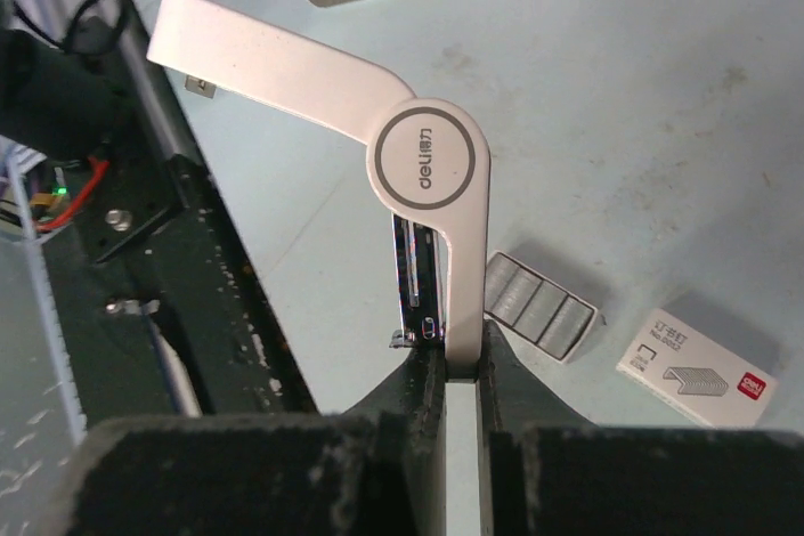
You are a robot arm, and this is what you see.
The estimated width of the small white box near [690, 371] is 3.0 cm.
